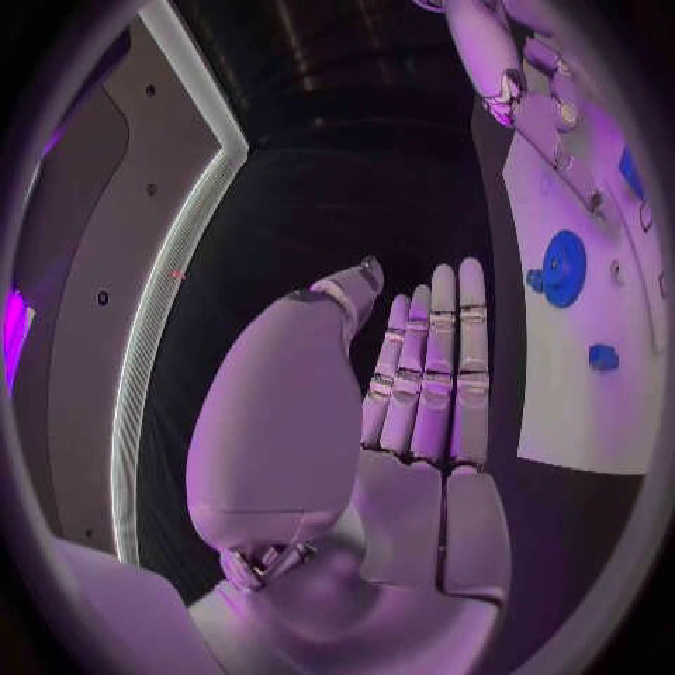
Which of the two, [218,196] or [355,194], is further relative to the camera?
[218,196]

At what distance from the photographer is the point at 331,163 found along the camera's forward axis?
859mm

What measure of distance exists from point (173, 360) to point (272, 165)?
1.117 meters

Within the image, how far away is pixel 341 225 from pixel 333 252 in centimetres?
11.0

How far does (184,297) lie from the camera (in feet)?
2.664

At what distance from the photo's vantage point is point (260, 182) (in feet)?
3.217

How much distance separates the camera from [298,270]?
0.695m

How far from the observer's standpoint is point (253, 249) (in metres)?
0.790

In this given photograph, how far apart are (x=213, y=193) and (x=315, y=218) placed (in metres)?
0.909

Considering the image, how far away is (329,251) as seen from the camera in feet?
2.247

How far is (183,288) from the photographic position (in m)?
0.836

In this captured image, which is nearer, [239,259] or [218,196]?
[239,259]

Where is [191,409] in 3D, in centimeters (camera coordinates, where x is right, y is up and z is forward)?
(-63.1, -24.5, 63.0)

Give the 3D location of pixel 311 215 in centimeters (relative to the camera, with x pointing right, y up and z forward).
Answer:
(-13.3, 42.9, 76.9)

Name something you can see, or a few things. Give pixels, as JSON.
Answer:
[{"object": "disc", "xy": [561, 266]}, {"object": "board", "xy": [561, 408]}]

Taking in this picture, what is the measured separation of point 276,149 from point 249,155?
32.0cm

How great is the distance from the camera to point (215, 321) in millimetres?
717

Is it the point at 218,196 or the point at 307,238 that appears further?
the point at 218,196
